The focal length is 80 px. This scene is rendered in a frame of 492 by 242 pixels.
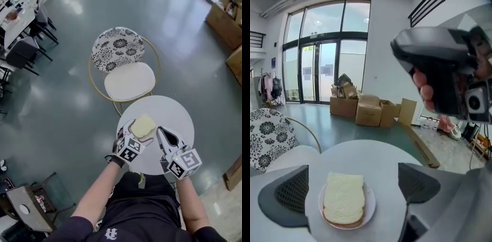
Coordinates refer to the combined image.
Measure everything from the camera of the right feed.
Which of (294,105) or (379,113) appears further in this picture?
(294,105)

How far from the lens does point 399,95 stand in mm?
2782

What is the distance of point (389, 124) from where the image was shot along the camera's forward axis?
2063 mm

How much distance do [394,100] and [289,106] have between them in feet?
13.37

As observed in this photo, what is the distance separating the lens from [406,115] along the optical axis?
2.90 metres

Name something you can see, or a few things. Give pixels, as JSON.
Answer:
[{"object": "small white plate", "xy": [370, 206]}]

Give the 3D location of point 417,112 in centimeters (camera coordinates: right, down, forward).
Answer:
(176.9, -33.0, 308.8)

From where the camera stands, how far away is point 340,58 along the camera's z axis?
2338 mm

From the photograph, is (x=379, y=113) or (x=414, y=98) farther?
(x=414, y=98)

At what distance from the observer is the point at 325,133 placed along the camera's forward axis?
1472 mm

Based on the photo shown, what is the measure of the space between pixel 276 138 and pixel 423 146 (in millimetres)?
2441

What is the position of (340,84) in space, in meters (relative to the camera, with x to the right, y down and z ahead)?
(-0.829, -1.076, 2.152)

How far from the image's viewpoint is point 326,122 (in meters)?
1.83

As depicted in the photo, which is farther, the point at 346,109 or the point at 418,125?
the point at 418,125

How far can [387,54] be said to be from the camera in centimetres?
223.1

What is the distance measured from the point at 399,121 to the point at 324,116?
2.48m

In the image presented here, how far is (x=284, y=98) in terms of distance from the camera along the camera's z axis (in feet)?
7.67

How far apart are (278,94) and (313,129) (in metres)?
2.47
